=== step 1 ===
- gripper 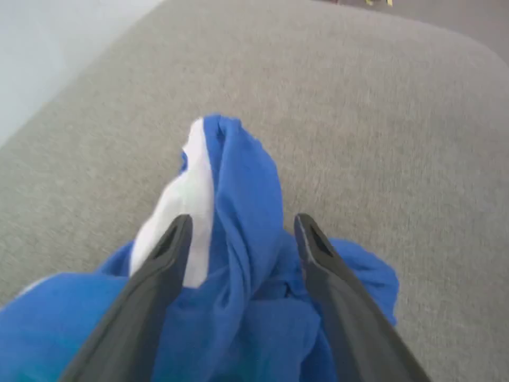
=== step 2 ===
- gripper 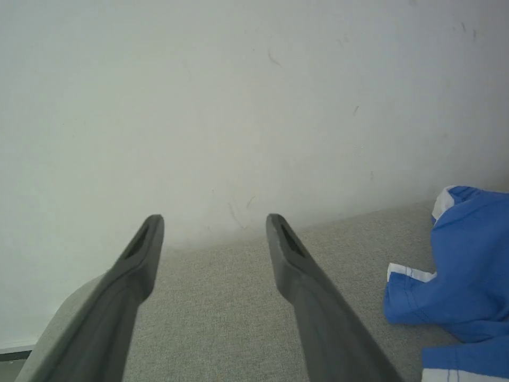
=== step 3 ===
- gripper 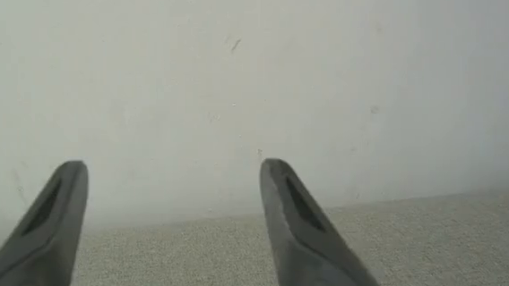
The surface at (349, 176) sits 54.4 cm from the camera.
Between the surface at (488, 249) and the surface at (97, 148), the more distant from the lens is the surface at (97, 148).
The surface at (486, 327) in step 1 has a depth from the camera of 15.0 cm.
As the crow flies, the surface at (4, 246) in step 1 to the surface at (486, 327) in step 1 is 30.6 cm.
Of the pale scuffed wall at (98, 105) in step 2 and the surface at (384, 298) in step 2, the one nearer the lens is the surface at (384, 298) in step 2.
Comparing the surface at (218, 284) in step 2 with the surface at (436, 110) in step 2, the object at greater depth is the surface at (436, 110) in step 2.
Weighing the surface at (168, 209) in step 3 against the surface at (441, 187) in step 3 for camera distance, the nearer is the surface at (168, 209) in step 3.
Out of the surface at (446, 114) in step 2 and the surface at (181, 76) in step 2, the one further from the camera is the surface at (446, 114) in step 2.
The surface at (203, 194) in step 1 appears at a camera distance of 11.9 cm.
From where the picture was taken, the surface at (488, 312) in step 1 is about 15.4 cm away.
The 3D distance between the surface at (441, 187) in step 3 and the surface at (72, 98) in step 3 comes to 45.3 cm.
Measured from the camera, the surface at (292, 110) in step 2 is 42.1 cm away.
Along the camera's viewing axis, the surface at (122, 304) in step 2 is 6.5 cm out.
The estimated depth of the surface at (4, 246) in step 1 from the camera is 16.3 cm.
